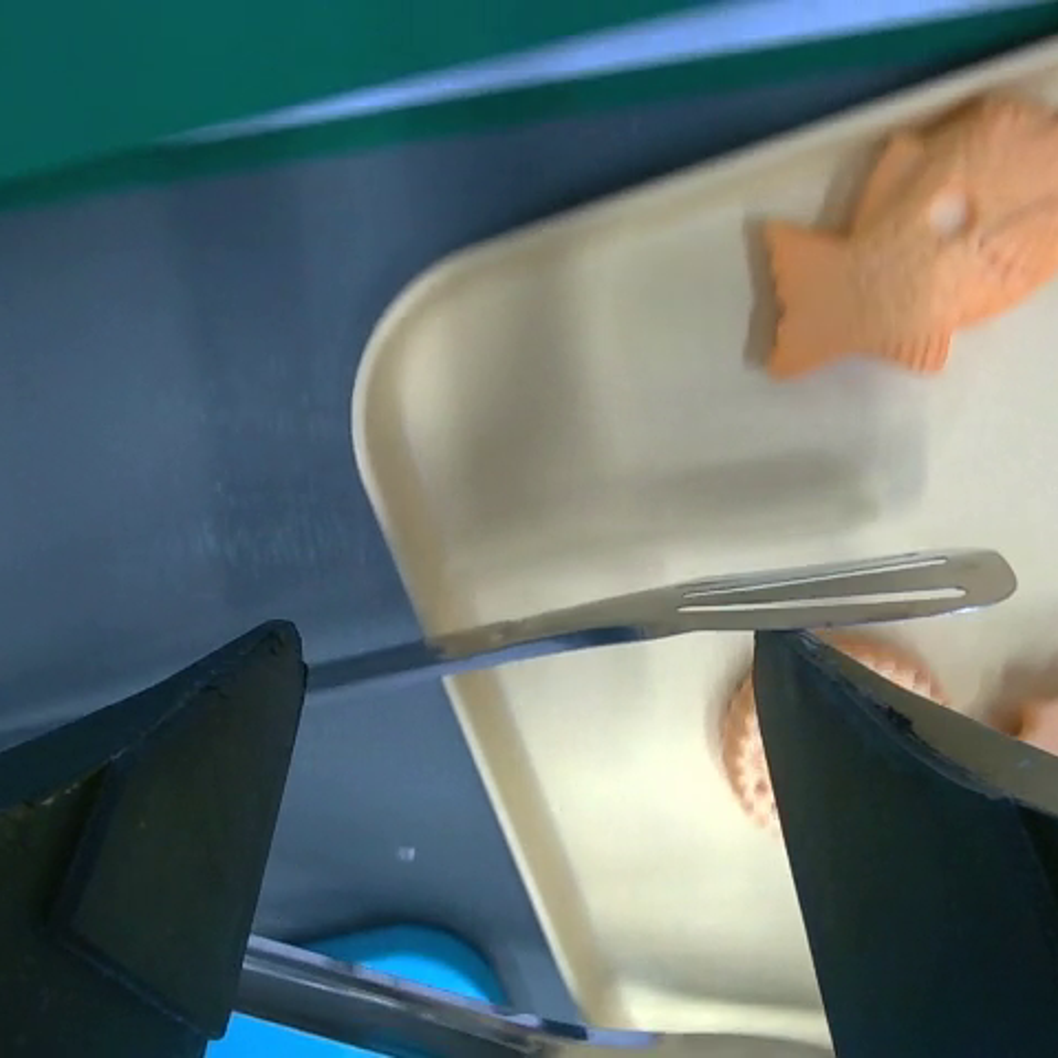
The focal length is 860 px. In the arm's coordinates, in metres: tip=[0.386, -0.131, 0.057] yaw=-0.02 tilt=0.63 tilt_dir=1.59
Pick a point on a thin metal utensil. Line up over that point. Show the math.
Thin metal utensil: at (926, 583)
Where the gripper would land: (530, 579)
Gap right in the picture ≈ 0.081 m
Gap up in the picture ≈ 0.001 m
Picture right, in the arm's axes = (cos(yaw), sin(yaw)) = (cos(-0.02), sin(-0.02)) = (1.000, -0.020)
Picture up, in the arm's axes = (-sin(yaw), cos(yaw)) = (0.020, 1.000)
Move = gap right · picture right + gap up · picture up = 0.081 · (1.000, -0.020) + 0.001 · (0.020, 1.000) = (0.081, -0.001) m
Target = tip + move = (0.386, -0.131) + (0.081, -0.001) = (0.467, -0.132) m
Distance to move = √(0.081² + (-0.001)²) = 0.081 m
Lined up before moving (within 0.02 m)? 0.081 ≥ 0.02, so no
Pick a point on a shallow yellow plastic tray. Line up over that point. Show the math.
Shallow yellow plastic tray: at (574, 439)
Where the gripper would land: (530, 579)
Gap right in the picture ≈ 0.009 m
Gap up in the picture ≈ 0.029 m
Picture right, in the arm's axes = (cos(yaw), sin(yaw)) = (cos(-0.02), sin(-0.02)) = (1.000, -0.020)
Picture up, in the arm's axes = (-sin(yaw), cos(yaw)) = (0.020, 1.000)
Move = gap right · picture right + gap up · picture up = 0.009 · (1.000, -0.020) + 0.029 · (0.020, 1.000) = (0.010, 0.029) m
Target = tip + move = (0.386, -0.131) + (0.010, 0.029) = (0.396, -0.102) m
Distance to move = √(0.010² + 0.029²) = 0.031 m
Lined up before moving (within 0.02 m)? 0.031 ≥ 0.02, so no
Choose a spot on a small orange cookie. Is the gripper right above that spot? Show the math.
Small orange cookie: at (743, 759)
Where the gripper would land: (530, 579)
Gap right in the picture ≈ 0.046 m
Gap up in the picture ≈ -0.038 m
Picture right, in the arm's axes = (cos(yaw), sin(yaw)) = (cos(-0.02), sin(-0.02)) = (1.000, -0.020)
Picture up, in the arm's axes = (-sin(yaw), cos(yaw)) = (0.020, 1.000)
Move = gap right · picture right + gap up · picture up = 0.046 · (1.000, -0.020) + (-0.038) · (0.020, 1.000) = (0.045, -0.039) m
Target = tip + move = (0.386, -0.131) + (0.045, -0.039) = (0.431, -0.170) m
Distance to move = √(0.045² + (-0.039)²) = 0.060 m
Lined up (within 0.02 m)? 0.060 ≥ 0.02, so no
